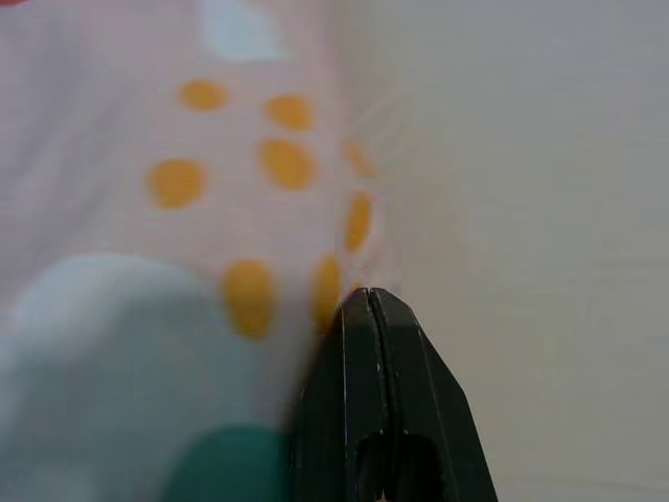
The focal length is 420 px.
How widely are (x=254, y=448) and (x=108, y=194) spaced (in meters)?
0.063

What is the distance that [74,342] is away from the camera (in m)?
0.083

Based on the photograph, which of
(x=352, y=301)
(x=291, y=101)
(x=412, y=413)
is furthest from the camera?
(x=291, y=101)

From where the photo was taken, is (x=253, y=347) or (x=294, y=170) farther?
(x=294, y=170)

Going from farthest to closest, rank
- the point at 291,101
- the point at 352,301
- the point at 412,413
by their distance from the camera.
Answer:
1. the point at 291,101
2. the point at 352,301
3. the point at 412,413

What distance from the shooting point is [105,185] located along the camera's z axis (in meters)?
0.097

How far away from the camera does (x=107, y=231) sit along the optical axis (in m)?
0.092

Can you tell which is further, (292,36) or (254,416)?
(292,36)

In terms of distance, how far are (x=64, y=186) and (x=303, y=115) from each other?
61mm

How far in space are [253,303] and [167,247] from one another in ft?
0.073

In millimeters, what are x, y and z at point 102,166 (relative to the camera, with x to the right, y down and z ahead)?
(-54, -19, 99)

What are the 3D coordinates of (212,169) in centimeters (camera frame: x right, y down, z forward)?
(-2.9, -1.8, 10.1)

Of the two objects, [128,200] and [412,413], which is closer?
[412,413]

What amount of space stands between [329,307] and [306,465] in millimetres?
36

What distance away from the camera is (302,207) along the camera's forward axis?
0.341ft

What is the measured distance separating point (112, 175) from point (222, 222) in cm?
2.8

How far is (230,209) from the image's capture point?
0.098 meters

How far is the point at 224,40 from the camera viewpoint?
120mm

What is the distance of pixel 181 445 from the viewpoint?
0.254 feet

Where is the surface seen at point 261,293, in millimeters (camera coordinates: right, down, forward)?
(-15, 10, 91)

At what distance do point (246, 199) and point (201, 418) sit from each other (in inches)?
1.88

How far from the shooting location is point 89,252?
0.090 meters

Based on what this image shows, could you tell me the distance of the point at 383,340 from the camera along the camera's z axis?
8.0 centimetres
